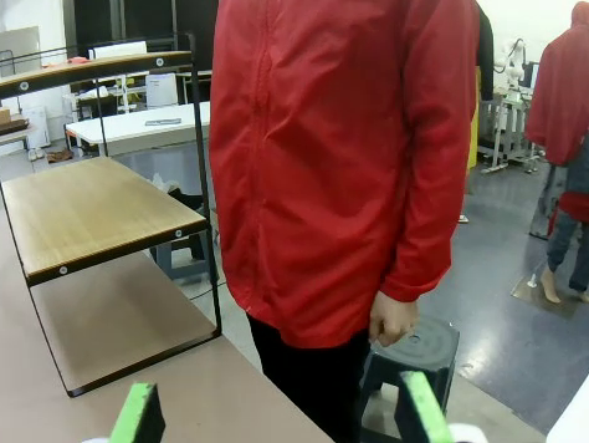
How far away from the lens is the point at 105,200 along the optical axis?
552 millimetres

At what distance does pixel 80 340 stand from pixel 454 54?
23.03 inches

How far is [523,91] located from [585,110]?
2891 mm

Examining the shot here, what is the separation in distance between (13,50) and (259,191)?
625.2 cm

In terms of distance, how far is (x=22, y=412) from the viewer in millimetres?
404

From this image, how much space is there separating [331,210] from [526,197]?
367.4cm

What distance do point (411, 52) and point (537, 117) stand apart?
179.6 centimetres

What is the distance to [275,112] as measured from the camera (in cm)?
54.1

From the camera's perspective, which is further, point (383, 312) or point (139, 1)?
point (139, 1)

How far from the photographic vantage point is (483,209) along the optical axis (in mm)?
3312

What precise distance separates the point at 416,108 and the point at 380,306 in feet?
0.839

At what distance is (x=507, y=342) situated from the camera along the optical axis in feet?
6.032

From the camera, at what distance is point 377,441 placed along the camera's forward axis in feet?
4.079

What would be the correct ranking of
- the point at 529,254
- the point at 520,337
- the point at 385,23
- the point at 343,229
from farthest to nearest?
the point at 529,254, the point at 520,337, the point at 343,229, the point at 385,23

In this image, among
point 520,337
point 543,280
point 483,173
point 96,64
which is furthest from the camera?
point 483,173

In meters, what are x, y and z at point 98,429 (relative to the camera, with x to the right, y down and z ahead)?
(-0.201, 0.213, 0.395)

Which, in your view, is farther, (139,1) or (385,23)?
(139,1)

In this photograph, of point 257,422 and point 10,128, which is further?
point 10,128

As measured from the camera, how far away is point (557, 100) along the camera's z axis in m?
1.794

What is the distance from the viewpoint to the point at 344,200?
21.40 inches

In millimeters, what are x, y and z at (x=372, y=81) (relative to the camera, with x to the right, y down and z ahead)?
(90, -162, 496)

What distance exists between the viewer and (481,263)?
253.2 cm

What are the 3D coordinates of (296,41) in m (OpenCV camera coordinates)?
(0.005, -0.212, 0.500)
